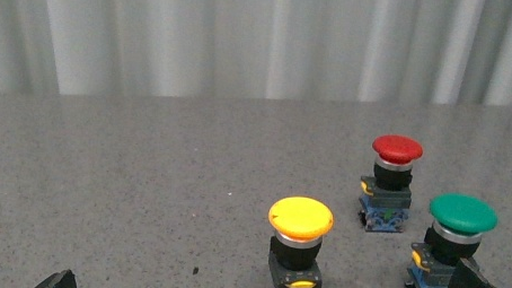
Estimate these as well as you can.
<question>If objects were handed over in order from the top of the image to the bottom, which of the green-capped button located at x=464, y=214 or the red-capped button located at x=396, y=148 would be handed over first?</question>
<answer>The red-capped button</answer>
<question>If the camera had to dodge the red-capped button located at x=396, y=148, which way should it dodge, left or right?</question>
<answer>Left</answer>
